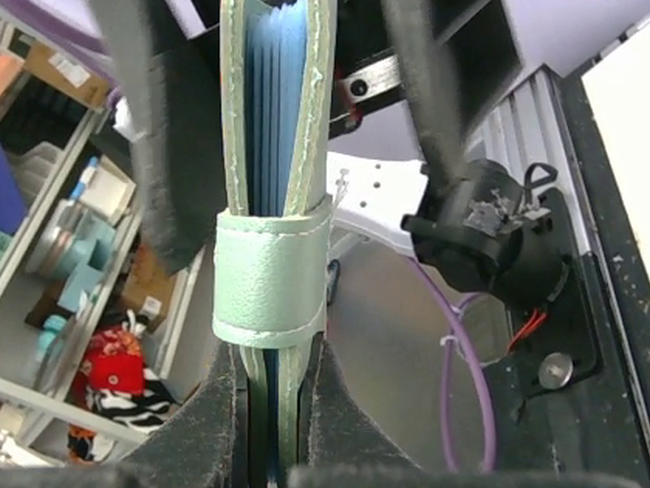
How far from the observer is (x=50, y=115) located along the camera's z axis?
260.3 centimetres

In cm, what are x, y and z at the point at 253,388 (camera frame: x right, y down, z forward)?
(-1.3, 2.6, 10.8)

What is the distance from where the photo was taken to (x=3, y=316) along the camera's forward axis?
209.2 cm

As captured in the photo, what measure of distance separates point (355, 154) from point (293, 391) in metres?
0.720

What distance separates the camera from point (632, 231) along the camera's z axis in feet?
1.587

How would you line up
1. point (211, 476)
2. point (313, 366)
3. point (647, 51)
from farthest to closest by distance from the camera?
point (647, 51) > point (313, 366) > point (211, 476)

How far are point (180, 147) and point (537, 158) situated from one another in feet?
1.760

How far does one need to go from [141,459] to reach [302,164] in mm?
50

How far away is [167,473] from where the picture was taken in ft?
0.232

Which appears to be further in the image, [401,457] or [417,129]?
[417,129]

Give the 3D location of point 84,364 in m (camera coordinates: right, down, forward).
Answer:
(-0.825, 0.414, 2.041)

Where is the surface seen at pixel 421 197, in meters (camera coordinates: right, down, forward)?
(0.073, -0.034, 0.462)

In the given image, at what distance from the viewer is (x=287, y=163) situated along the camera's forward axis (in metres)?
0.100

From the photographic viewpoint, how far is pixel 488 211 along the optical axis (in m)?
0.443

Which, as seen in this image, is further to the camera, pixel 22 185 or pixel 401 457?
pixel 22 185

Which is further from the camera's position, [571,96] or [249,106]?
[571,96]

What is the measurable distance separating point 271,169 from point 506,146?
0.624 metres

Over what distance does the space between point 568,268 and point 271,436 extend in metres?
0.465

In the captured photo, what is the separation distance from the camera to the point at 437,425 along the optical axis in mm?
551

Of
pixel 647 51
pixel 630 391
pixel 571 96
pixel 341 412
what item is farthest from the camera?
pixel 571 96

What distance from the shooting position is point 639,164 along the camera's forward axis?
50.7 cm

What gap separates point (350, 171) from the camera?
1.606 ft

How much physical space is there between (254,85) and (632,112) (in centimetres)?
53.6
